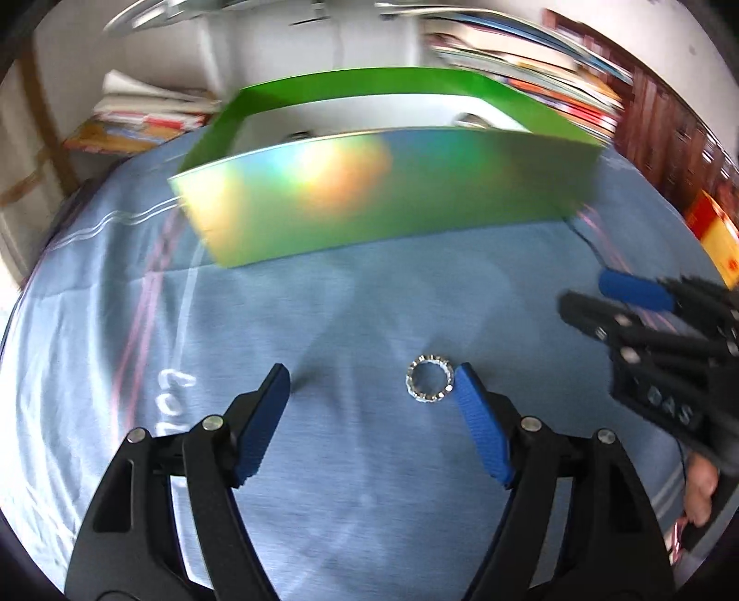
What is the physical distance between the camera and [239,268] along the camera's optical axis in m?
0.166

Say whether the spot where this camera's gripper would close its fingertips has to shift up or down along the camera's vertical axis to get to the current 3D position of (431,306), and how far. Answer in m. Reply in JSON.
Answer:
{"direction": "up", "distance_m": 0.028}

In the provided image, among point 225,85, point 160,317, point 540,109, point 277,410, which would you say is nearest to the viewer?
point 277,410

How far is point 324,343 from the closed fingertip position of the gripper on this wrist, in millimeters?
24

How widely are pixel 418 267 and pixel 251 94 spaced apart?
25.5 centimetres

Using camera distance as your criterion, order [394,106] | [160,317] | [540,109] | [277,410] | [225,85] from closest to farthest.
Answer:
[277,410] → [160,317] → [540,109] → [394,106] → [225,85]

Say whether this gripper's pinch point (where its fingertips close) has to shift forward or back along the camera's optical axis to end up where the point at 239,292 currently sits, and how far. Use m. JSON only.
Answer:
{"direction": "forward", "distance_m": 0.025}

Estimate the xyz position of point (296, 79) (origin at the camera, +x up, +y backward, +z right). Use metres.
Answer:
(0.221, -0.226, -0.074)

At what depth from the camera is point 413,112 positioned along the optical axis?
27.7 cm

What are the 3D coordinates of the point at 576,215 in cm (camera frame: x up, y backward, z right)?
(6.5, -18.3, 17.2)

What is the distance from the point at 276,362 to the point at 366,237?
0.088 metres

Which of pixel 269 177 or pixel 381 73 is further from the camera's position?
pixel 381 73

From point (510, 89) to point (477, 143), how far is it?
0.176 m

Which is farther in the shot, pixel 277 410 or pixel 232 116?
pixel 232 116

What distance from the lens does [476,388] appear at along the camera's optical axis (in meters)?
0.095

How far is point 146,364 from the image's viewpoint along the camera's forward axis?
0.414 feet

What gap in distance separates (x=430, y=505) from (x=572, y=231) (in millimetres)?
212

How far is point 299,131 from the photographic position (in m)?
0.273

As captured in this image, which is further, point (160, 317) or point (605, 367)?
point (160, 317)

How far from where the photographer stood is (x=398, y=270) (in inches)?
6.33

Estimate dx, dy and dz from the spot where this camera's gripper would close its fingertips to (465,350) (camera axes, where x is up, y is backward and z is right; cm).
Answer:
(0.7, 0.0, 4.7)

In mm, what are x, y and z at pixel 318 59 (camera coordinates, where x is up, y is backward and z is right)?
(441, -396, -96)

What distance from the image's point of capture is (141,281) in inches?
6.44

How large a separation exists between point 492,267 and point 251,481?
0.171 m

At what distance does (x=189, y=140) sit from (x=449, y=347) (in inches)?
17.03

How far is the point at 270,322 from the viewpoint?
0.470ft

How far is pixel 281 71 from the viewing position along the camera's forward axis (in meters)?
0.401
